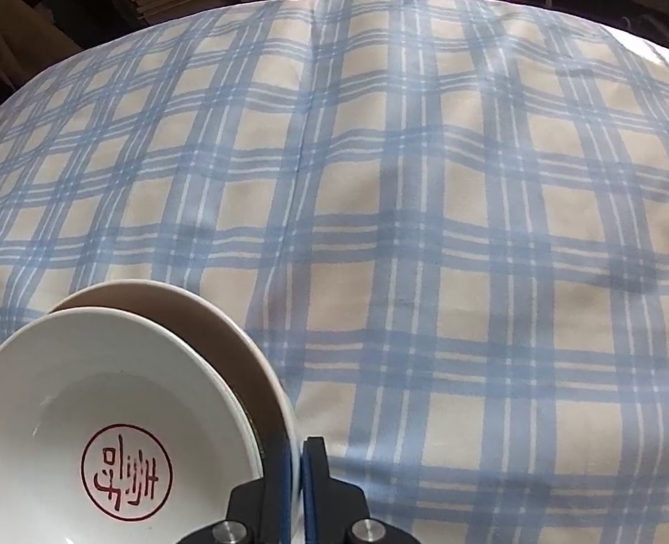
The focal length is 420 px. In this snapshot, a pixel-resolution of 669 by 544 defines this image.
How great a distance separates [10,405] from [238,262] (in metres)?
0.117

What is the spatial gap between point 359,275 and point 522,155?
0.104 m

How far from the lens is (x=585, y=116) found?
194mm

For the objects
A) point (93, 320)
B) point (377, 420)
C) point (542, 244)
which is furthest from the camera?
point (542, 244)

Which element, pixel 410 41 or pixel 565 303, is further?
pixel 410 41

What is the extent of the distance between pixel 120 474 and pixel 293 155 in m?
0.170

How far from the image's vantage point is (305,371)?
0.509 feet

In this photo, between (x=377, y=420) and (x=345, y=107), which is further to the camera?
(x=345, y=107)

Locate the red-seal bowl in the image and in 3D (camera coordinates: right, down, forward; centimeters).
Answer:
[101, 450], at (-9.2, 6.8, 13.4)

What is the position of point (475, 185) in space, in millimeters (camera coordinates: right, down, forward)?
(63, -40, 176)

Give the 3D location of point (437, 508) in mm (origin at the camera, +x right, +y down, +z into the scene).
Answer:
(39, 81, 126)

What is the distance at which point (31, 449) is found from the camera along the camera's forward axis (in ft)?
0.395

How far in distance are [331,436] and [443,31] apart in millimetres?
249

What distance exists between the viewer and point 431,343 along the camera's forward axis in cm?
15.1

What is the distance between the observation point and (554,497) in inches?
4.79

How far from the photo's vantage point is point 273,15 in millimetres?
276

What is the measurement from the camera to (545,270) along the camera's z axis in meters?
0.160

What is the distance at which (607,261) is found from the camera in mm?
157
